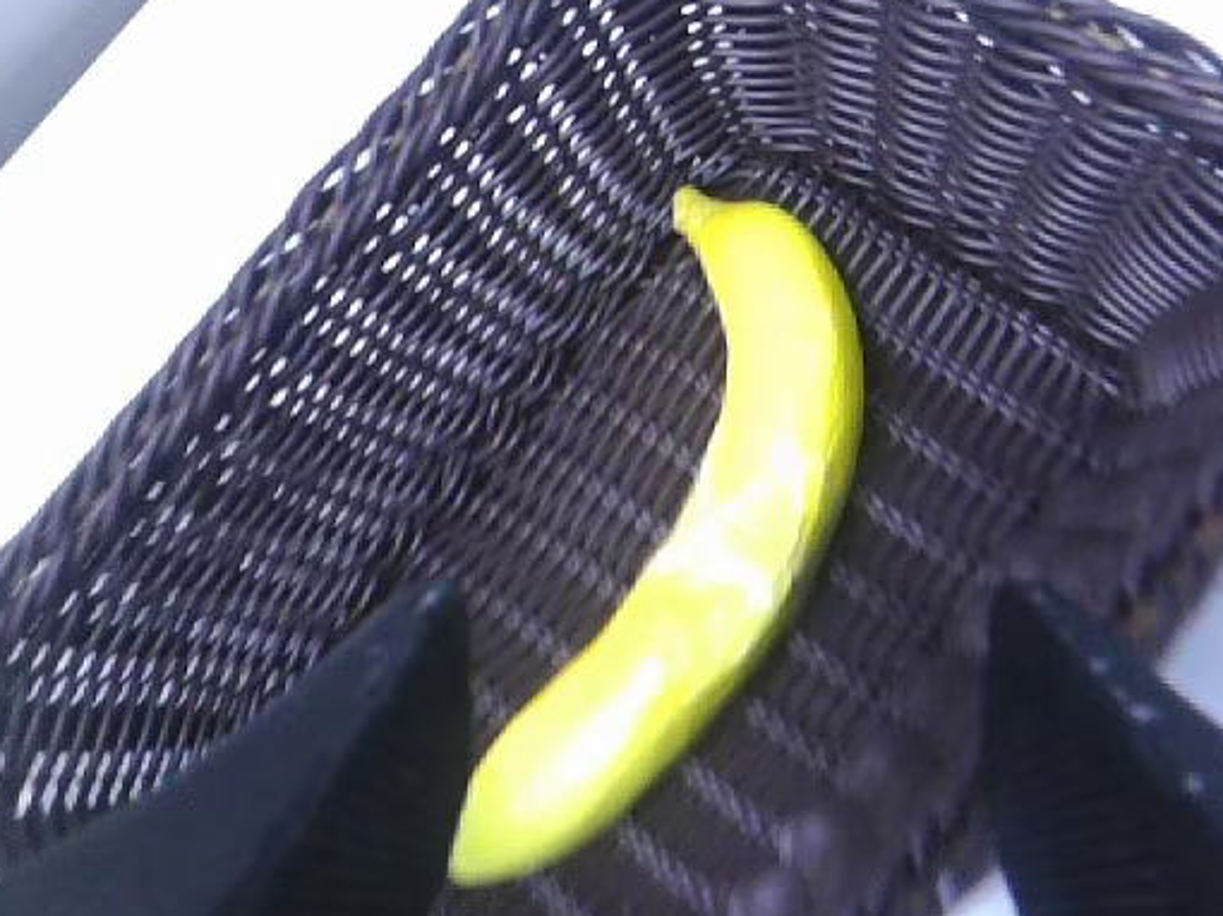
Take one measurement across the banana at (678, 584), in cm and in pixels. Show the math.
Physical span ≈ 16.3 cm
Edges: (590, 837), (803, 225)
Span in the image = √((803 - 590)² + (837 - 225)²) = 648 px
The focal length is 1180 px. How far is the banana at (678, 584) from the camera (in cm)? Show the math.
Distance from the camera = focal length · physical span / span in the image = 1180 · 16.3 / 648 = 29.7 cm
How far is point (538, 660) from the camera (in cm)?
31.2
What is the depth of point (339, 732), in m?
0.087
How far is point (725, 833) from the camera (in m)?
0.288
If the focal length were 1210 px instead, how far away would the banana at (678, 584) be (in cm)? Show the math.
Distance from the camera = focal length · physical span / span in the image = 1210 · 16.3 / 648 = 30.4 cm
